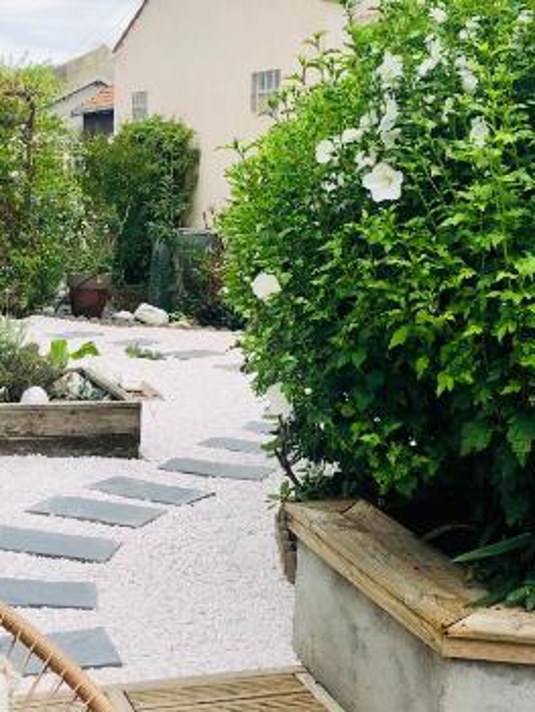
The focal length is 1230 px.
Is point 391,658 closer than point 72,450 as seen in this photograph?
Yes

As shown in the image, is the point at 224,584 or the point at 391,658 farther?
the point at 224,584

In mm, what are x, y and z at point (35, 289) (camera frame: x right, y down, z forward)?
(-1943, -557, 10267)

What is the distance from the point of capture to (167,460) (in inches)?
217

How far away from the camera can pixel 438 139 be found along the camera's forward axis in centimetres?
258

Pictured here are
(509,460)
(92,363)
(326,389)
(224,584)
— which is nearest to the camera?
(509,460)

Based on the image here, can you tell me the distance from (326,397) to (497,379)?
2.07ft

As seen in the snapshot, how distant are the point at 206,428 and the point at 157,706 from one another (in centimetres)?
337

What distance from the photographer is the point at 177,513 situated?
4679 mm

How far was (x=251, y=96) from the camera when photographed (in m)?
13.3

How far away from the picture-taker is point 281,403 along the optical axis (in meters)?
3.37

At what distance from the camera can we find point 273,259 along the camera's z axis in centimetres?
312

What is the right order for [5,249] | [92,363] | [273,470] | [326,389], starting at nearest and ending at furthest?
[326,389], [273,470], [92,363], [5,249]

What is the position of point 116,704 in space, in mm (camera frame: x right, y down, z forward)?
(-345, 797, 2857)

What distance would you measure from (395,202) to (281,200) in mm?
509

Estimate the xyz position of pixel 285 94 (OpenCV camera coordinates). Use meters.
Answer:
(0.05, -0.73, 3.40)

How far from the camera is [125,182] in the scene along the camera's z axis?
40.2 ft

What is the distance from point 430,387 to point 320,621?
0.66 metres

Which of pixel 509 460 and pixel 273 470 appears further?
pixel 273 470

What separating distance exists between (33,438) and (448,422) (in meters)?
2.96

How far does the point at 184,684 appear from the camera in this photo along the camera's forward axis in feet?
9.86

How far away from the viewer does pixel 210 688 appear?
2.99m

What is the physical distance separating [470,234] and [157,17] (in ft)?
46.6
